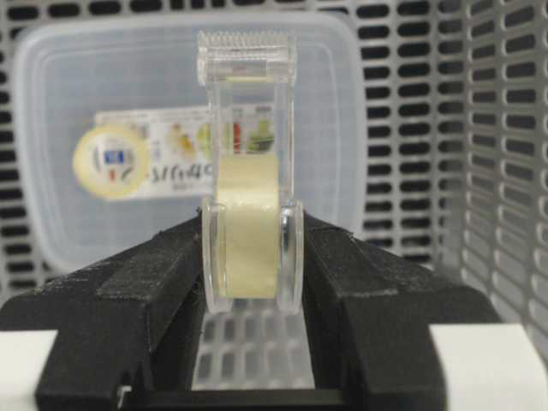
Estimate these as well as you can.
Checking: how far is pixel (173, 199) from my camera right now?
a: 0.339 metres
b: 0.165 metres
Answer: a
Find out if pixel (50, 35) is farther than 0.6 metres from the camera
a: Yes
b: No
Answer: b
Less than 0.6 metres between the lens and pixel (255, 336)?
a: Yes
b: No
Answer: a
Along the viewing direction, how far away is pixel (131, 170)?
a: 0.330 metres
b: 0.194 metres
Answer: a
Give me the depth of pixel (59, 123).
a: 0.153 metres
b: 0.328 metres
c: 0.072 metres
Answer: b
Find the distance between pixel (348, 25) and the camera.
a: 0.321 metres
b: 0.176 metres
Answer: a
